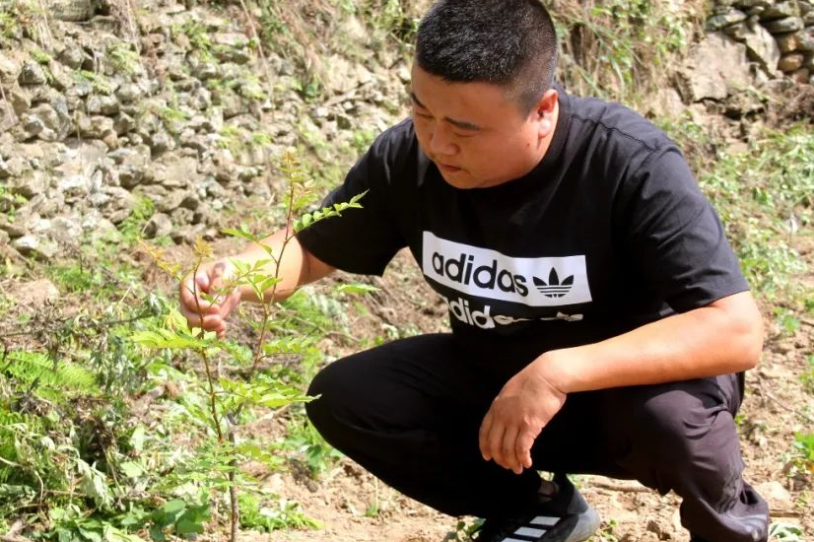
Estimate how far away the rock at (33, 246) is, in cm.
452.3
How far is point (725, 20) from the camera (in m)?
8.688
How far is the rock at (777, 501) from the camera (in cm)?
344.4
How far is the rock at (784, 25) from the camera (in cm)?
878.1
